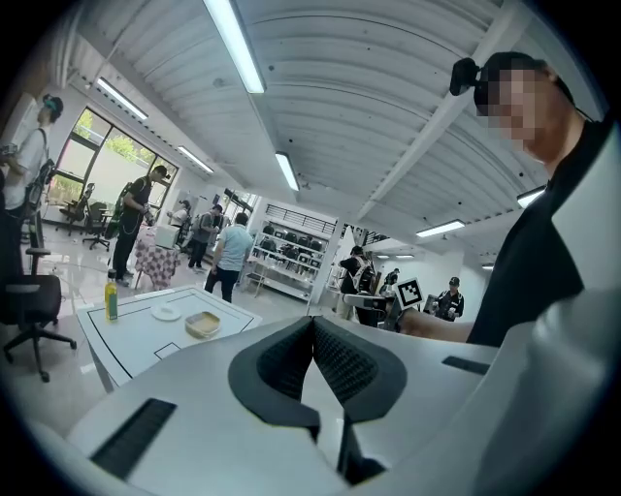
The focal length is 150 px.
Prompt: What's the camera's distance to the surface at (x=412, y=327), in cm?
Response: 28.5 centimeters.

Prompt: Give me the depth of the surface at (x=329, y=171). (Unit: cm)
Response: 275.9 centimeters.

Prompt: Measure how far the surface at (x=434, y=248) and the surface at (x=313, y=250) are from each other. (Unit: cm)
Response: 415.6 centimeters.

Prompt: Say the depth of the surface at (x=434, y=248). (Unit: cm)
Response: 421.2 centimeters.

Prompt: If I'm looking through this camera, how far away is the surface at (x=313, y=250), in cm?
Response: 407.8 centimeters.

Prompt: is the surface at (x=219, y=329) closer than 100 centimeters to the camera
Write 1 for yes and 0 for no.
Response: 1

